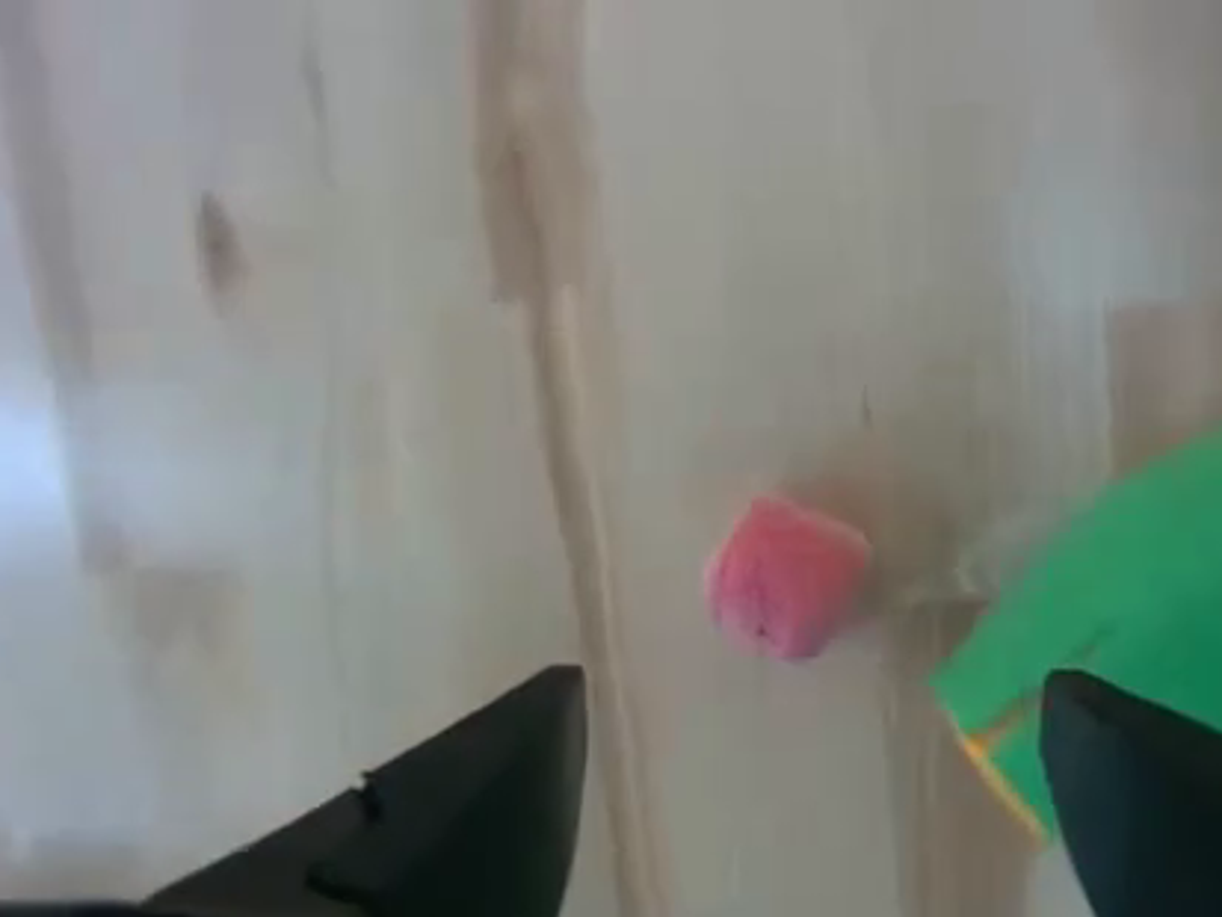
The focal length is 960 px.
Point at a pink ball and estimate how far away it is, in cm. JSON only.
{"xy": [785, 575], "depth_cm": 18.3}
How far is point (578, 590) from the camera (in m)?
0.221
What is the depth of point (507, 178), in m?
0.217
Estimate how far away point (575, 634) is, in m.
0.222
